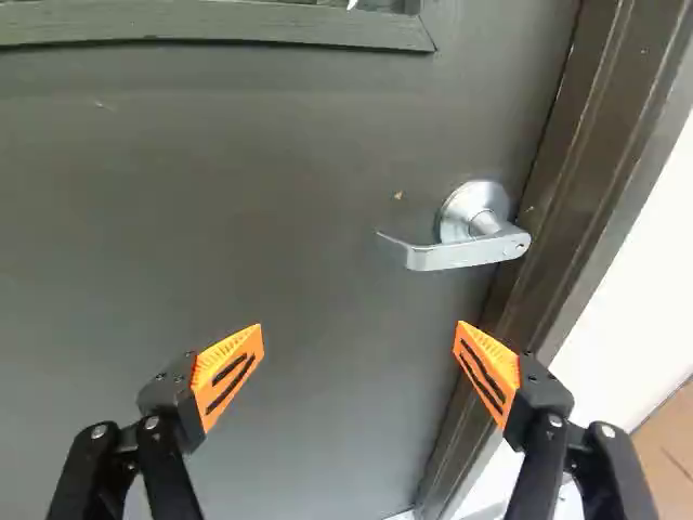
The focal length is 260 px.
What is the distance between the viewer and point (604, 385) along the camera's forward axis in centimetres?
48.6

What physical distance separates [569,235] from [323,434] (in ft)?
1.478

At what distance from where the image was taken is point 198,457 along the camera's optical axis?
14.92 inches

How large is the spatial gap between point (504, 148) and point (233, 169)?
25.8 cm

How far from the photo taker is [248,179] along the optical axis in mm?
214

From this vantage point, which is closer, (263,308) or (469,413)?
(263,308)

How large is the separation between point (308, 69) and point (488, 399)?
246 millimetres

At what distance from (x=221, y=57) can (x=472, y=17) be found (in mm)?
191

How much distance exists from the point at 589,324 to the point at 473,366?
30.6cm

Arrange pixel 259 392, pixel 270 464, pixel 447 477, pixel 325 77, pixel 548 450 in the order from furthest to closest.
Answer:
pixel 447 477
pixel 270 464
pixel 259 392
pixel 325 77
pixel 548 450

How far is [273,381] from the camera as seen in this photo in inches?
13.44

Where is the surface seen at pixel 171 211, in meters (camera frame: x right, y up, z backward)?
(-0.150, 0.048, -0.211)

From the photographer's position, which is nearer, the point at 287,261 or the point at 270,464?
the point at 287,261

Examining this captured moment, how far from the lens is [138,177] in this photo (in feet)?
0.635

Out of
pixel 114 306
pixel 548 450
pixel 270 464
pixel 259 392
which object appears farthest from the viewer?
pixel 270 464

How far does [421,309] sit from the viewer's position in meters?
0.350

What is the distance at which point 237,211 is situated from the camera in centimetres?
22.5

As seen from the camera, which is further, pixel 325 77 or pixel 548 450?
pixel 325 77

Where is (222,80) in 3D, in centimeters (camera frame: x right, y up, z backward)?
(-9.2, 13.2, -17.8)

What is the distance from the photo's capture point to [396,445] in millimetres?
541

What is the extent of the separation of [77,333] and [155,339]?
6.5 centimetres

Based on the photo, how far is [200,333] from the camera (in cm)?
27.6

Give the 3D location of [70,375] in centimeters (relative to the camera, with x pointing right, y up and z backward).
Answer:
(-29.7, -10.9, -26.3)
